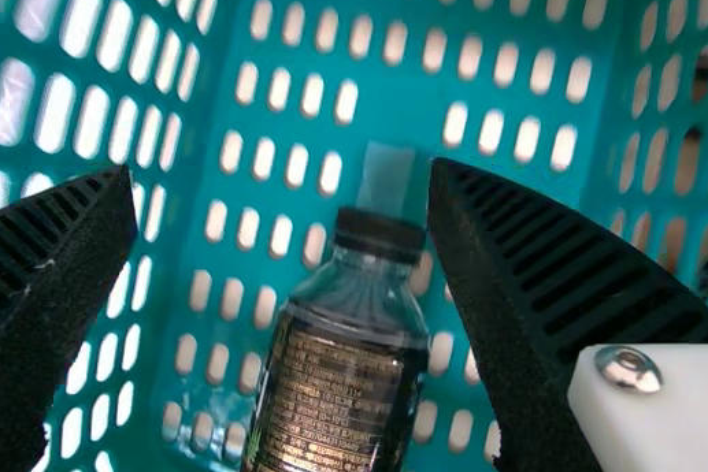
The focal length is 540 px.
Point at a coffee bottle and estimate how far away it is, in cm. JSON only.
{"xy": [337, 400], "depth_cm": 20.9}
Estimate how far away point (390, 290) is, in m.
0.23
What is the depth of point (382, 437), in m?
0.21
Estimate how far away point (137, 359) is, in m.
0.28
